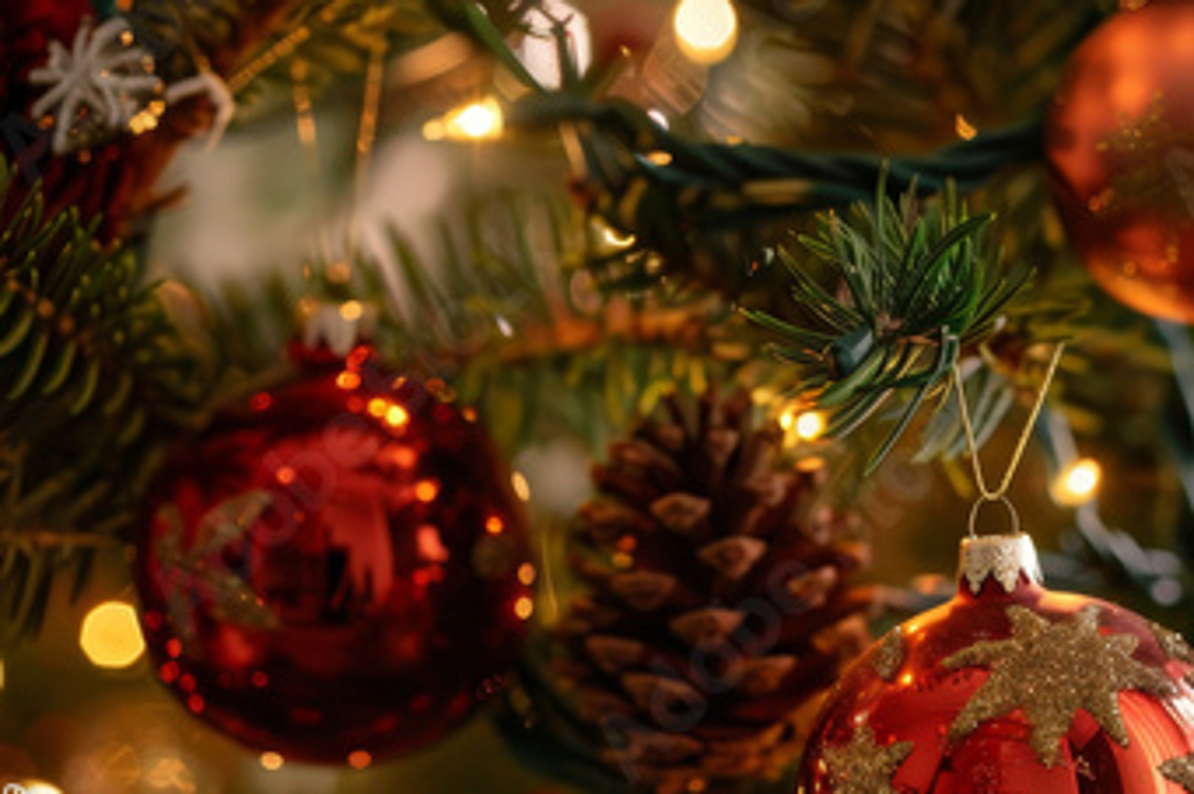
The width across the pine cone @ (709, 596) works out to 5.7 cm.
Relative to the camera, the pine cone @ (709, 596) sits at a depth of 46.6 cm.
